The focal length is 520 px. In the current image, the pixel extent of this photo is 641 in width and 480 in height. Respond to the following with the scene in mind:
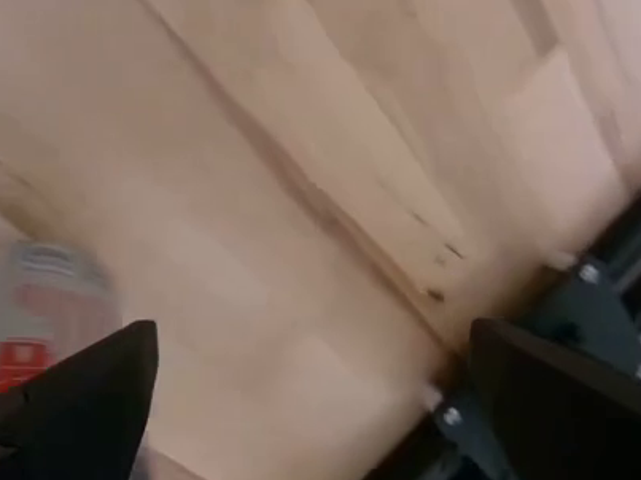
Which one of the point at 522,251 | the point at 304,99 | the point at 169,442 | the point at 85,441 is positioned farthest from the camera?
the point at 522,251

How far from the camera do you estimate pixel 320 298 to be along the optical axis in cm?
25.1

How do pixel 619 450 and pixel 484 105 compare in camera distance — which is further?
pixel 484 105

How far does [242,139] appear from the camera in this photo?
20.9cm

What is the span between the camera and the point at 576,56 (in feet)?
0.896

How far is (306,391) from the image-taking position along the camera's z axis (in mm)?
265

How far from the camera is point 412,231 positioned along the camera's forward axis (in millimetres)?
263

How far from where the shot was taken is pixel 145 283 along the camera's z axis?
0.210m

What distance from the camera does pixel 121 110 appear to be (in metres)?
0.186

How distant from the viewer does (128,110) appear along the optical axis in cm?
18.6

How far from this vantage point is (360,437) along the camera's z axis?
0.292 meters

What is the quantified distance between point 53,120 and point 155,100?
1.46 inches

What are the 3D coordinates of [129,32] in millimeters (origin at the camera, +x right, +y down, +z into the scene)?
(-68, -74, 179)

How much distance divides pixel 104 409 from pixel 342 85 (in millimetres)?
177

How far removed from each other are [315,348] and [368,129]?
0.110 meters

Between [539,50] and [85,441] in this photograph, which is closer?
[85,441]

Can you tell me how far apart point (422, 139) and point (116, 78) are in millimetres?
139

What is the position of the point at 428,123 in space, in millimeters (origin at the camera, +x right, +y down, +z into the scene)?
(50, -55, 247)

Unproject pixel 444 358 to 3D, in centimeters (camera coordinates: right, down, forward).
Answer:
(7.0, 6.8, 30.1)

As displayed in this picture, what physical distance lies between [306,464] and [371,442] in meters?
0.041

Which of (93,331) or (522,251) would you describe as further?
(522,251)

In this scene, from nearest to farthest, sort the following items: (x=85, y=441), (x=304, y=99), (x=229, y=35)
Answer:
(x=85, y=441)
(x=229, y=35)
(x=304, y=99)

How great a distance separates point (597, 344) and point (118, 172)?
275 millimetres
